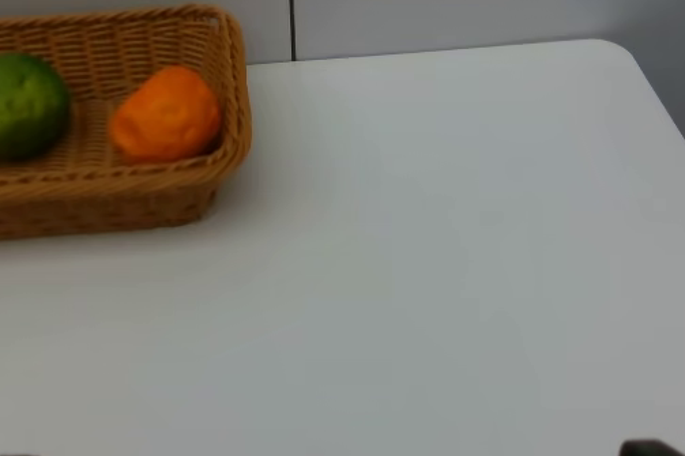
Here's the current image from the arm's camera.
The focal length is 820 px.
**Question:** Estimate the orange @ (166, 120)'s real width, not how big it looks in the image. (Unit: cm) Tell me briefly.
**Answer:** Best guess: 7.0 centimetres.

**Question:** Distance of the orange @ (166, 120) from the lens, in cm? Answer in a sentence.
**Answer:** It's about 51.4 centimetres away.

